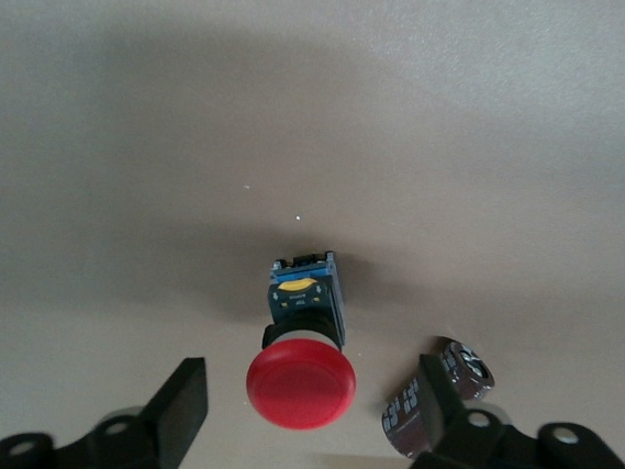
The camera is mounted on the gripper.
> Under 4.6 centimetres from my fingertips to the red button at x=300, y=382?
yes
